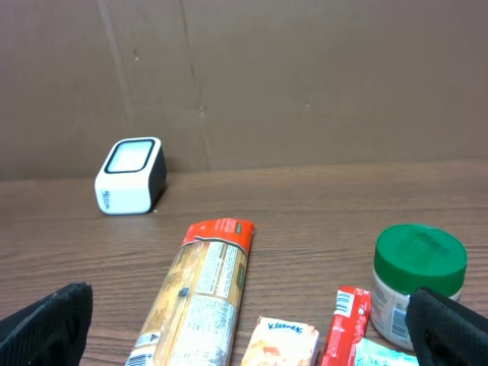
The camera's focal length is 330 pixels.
[request] What lateral correction lines the TCP up with the red stick pack seen at (348, 330)? Give it in centimetres.
[reply] 8.2 cm to the right
[request] How much lateral travel brings the tool tip in line with the green-lidded jar seen at (420, 255)? Give it in centimetres.
[reply] 12.8 cm to the right
[request] distance from fingertips to the barcode seen at (346, 298)? Give it in centimetres.
[reply] approximately 24.9 cm
